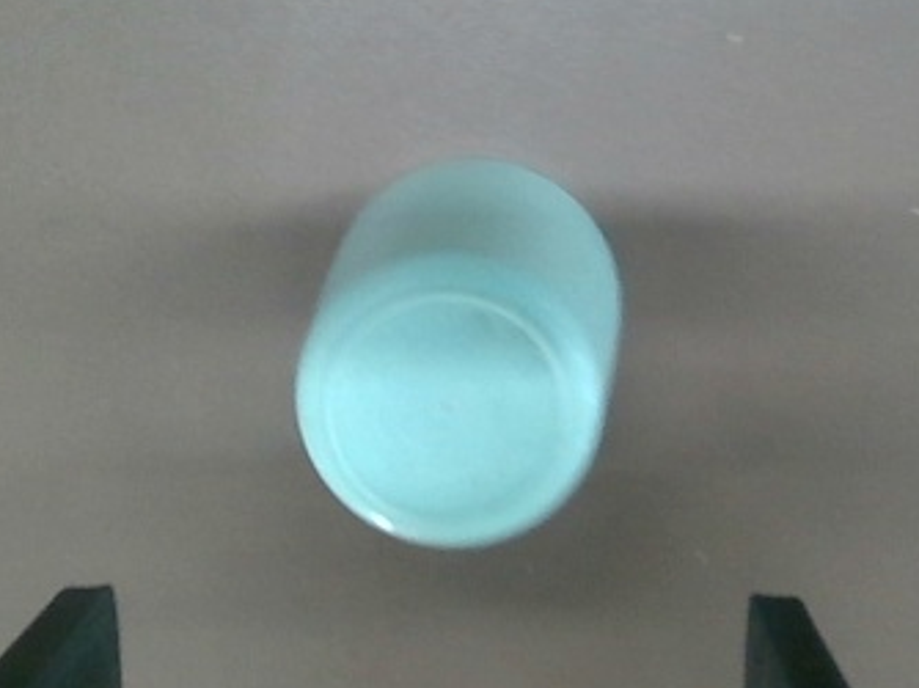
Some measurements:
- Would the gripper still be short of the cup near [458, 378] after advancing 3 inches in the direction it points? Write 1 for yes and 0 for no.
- 0
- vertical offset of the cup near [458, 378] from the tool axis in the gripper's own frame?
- up 1.2 inches
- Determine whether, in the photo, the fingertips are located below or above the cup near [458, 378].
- below
